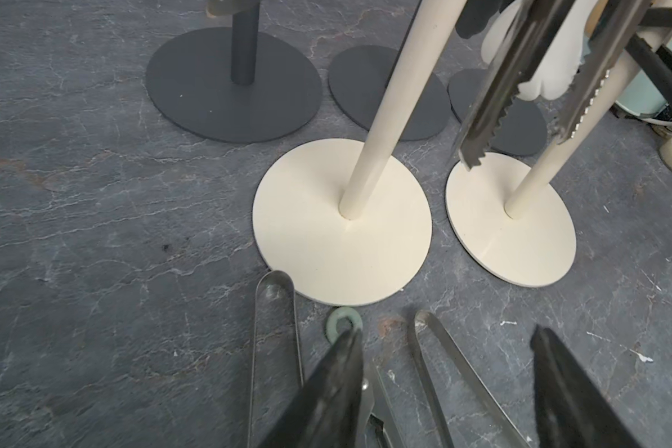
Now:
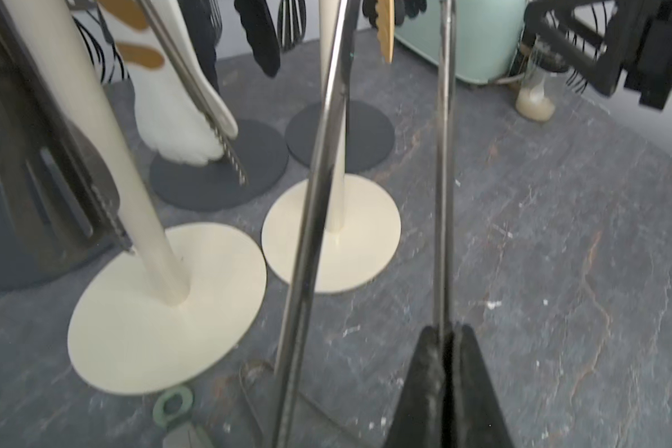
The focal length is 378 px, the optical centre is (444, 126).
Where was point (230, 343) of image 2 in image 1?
[397, 284]
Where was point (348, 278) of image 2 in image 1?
[507, 265]
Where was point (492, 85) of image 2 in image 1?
[639, 120]
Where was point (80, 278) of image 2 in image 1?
[264, 154]
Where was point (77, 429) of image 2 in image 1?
[255, 311]
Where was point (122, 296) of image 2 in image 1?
[302, 190]
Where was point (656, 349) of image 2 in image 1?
out of view
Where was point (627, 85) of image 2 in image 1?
moved
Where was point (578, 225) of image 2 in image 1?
out of view
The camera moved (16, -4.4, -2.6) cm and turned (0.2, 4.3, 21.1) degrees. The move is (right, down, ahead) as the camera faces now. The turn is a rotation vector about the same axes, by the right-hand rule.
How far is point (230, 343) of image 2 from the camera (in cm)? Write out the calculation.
In image 1: (397, 284)
Lens distortion: small, but non-square pixels can throw off triangulation
Depth by eye ≈ 30.4 cm
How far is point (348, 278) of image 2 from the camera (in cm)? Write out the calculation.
In image 1: (507, 265)
Lens distortion: small, but non-square pixels can throw off triangulation
Depth by eye ≈ 36.1 cm
